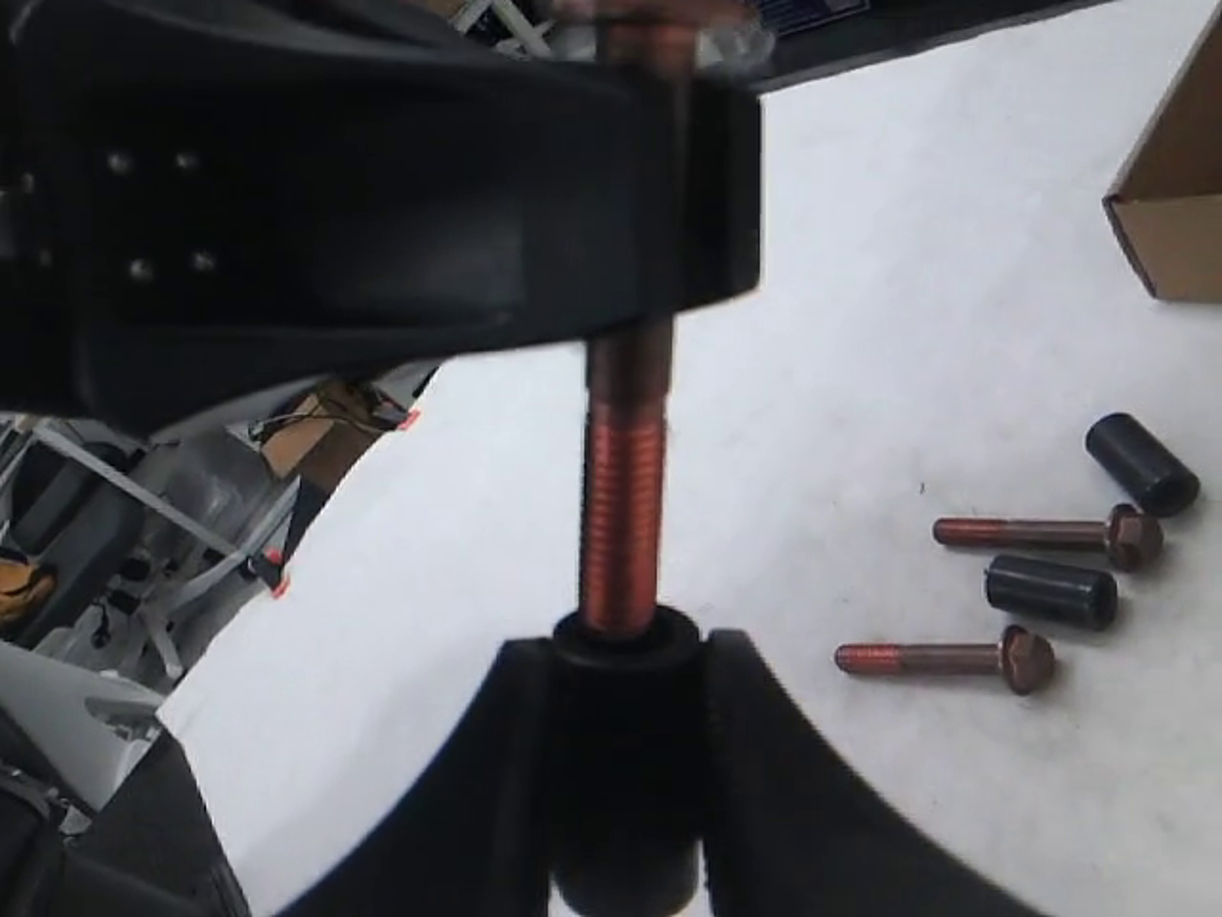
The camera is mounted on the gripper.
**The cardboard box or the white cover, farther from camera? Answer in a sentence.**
Between the cardboard box and the white cover, the object deeper in the scene is the white cover.

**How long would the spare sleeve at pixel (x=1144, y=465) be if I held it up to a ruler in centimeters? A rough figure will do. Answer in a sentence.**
The span of the spare sleeve at pixel (x=1144, y=465) along its longest direction is 4 centimetres.

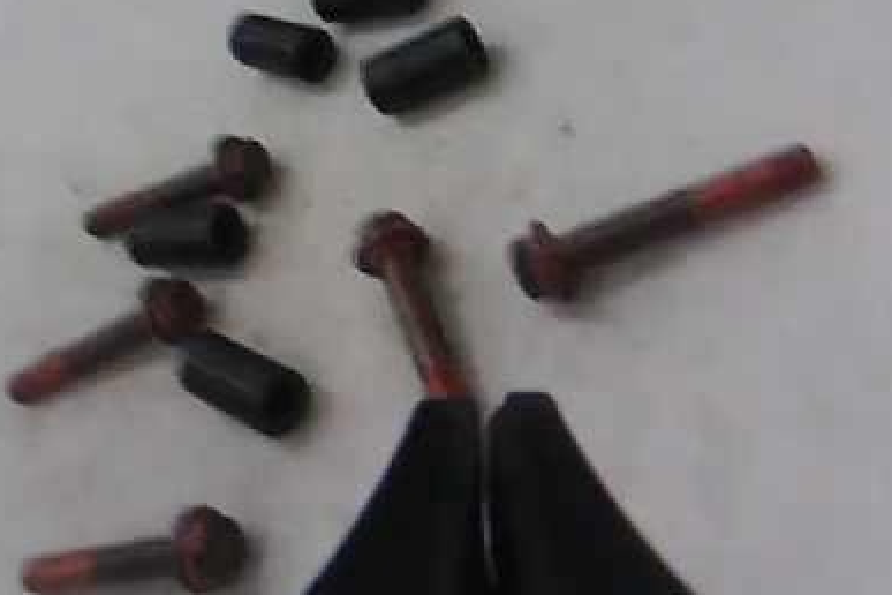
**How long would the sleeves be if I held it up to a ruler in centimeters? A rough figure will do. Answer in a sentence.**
The span of the sleeves along its longest direction is 4 centimetres.

